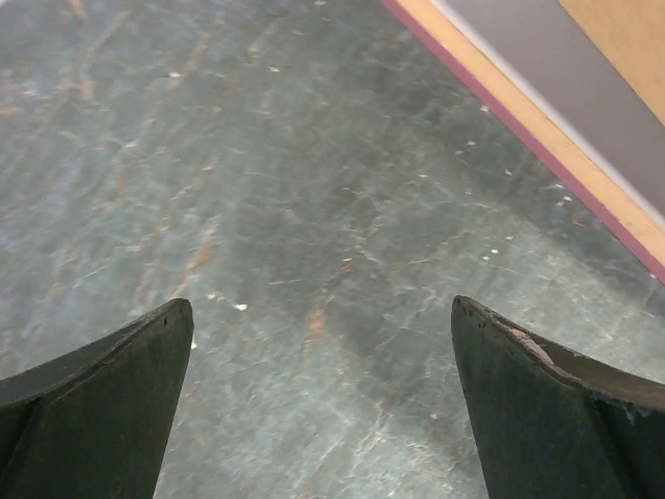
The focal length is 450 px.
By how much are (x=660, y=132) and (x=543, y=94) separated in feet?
0.26

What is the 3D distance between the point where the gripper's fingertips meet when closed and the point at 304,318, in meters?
0.18

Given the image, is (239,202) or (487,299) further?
(239,202)

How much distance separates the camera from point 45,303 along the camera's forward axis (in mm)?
348

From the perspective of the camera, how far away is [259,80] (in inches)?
13.26

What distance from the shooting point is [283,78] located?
335mm

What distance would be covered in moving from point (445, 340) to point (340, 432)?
3.91 inches

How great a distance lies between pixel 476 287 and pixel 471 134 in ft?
0.35

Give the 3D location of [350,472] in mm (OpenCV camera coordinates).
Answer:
(13, 158, 317)

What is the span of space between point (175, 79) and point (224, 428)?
26.7 centimetres

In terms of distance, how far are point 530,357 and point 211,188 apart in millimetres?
285

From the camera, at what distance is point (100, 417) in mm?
87

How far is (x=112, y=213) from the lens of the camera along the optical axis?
34.5 cm

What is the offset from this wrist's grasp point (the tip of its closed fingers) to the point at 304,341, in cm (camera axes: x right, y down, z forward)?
(-1.5, 4.7, 17.5)

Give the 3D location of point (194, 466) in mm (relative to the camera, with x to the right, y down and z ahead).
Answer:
(-102, 161, 329)

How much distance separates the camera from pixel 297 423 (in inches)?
12.69

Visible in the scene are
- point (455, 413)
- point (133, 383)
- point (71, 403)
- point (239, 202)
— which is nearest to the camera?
point (71, 403)

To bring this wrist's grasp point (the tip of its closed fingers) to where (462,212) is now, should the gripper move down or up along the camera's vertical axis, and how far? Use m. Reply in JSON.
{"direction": "up", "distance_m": 0.045}

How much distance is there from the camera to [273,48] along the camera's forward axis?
0.34 m

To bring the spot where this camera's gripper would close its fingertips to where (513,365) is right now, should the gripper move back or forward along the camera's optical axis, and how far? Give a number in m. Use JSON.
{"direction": "back", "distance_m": 0.049}

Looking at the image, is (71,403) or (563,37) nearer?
(71,403)

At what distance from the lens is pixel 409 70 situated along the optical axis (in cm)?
32.5

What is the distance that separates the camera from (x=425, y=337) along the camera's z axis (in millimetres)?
316

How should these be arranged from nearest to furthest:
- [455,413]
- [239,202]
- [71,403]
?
[71,403] → [455,413] → [239,202]

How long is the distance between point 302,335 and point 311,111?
0.16m

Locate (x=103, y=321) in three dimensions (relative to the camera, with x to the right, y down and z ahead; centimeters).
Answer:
(-17.7, 5.6, 34.2)
